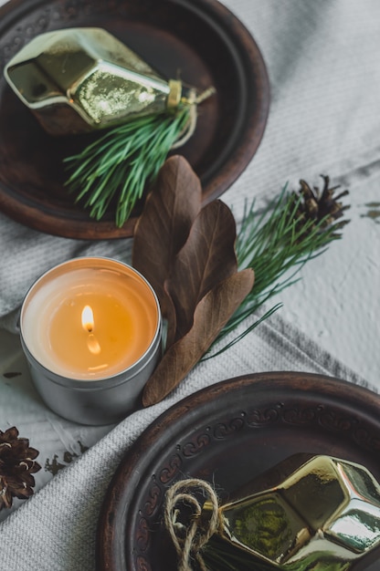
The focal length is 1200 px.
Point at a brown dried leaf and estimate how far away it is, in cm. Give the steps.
Location: (165, 223)
Edge pixels: (163, 316), (182, 157)
Size in the image = √((182 - 163)² + (316 - 157)²) = 160 px
Physical size ≈ 8.6 cm
Distance = focal length · physical size / size in the image = 1200 · 8.6 / 160 = 64.5 cm
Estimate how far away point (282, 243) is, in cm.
67.3
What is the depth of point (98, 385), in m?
0.588
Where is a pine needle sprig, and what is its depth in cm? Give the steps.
Location: (282, 246)
Edge pixels: (205, 358), (328, 179)
Size in the image = √((328 - 205)² + (358 - 179)²) = 217 px
Physical size ≈ 12.2 cm
Distance = focal length · physical size / size in the image = 1200 · 12.2 / 217 = 67.5 cm
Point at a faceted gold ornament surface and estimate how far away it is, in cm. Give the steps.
Location: (87, 80)
Edge pixels: (5, 69), (180, 95)
Size in the image = √((180 - 5)² + (95 - 69)²) = 177 px
Physical size ≈ 9.7 cm
Distance = focal length · physical size / size in the image = 1200 · 9.7 / 177 = 65.8 cm
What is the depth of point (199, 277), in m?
0.630
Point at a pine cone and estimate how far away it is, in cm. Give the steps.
Location: (320, 205)
Edge pixels: (293, 192), (348, 221)
Size in the image = √((348 - 293)² + (221 - 192)²) = 62 px
Physical size ≈ 3.5 cm
Distance = focal length · physical size / size in the image = 1200 · 3.5 / 62 = 67.7 cm
